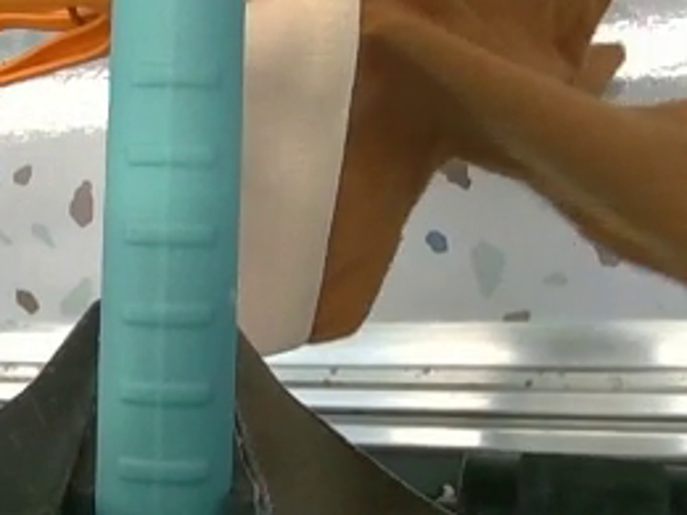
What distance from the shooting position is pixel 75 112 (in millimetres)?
461

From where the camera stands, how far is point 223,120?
0.081 meters

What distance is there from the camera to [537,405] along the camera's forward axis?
0.420 meters

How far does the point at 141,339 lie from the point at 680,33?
37.0 cm

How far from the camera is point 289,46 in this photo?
175mm

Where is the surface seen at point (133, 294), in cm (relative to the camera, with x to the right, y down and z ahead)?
(-1.6, 0.3, 8.0)

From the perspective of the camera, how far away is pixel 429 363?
0.428 meters

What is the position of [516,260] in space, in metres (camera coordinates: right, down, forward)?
(0.066, 0.000, 0.422)

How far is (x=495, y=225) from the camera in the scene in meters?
0.423

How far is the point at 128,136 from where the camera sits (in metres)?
0.079

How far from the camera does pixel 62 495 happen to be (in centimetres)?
7.9

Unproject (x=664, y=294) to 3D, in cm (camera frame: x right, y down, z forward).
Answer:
(11.7, 1.3, 41.0)

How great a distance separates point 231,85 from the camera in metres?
0.081
